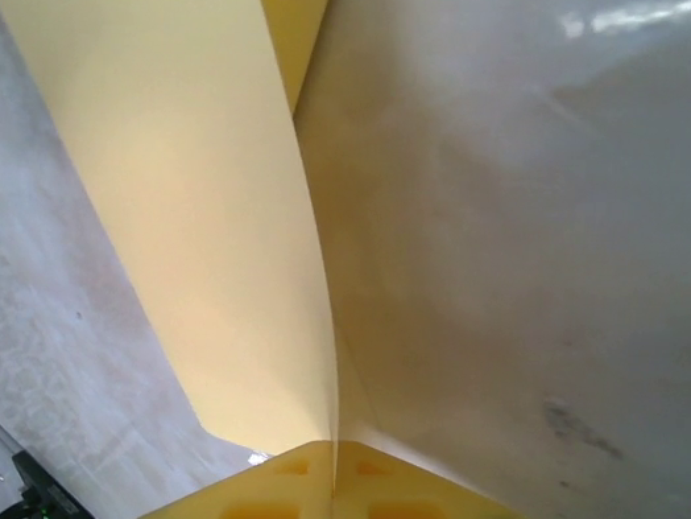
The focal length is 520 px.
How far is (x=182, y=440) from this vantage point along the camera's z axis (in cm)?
16.5

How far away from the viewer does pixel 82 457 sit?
0.268 meters

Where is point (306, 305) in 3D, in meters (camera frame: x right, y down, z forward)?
(-0.007, 0.009, 0.095)

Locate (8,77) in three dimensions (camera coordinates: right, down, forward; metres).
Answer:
(-0.097, -0.052, 0.147)

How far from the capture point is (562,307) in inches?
2.61

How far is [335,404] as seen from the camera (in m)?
0.100

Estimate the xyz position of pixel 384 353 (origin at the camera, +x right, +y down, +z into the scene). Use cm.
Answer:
(0.7, 1.6, 9.0)

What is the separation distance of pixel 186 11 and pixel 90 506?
1.050ft

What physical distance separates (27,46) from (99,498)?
248 mm

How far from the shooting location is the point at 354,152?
0.078m

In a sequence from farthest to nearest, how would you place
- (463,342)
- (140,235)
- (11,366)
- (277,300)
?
(11,366) > (140,235) > (277,300) > (463,342)

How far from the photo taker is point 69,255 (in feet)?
0.551

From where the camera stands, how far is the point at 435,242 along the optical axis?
0.075 metres

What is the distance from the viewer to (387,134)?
0.241 ft

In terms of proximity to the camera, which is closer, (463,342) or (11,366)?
(463,342)

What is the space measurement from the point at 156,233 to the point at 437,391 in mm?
74

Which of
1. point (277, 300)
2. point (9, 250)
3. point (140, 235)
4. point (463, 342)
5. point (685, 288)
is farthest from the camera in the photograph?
point (9, 250)

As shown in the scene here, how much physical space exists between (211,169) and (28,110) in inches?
3.38

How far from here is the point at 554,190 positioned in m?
0.062

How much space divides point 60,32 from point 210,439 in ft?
0.368

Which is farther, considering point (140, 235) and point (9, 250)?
point (9, 250)

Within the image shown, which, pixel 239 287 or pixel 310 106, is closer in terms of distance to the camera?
pixel 310 106
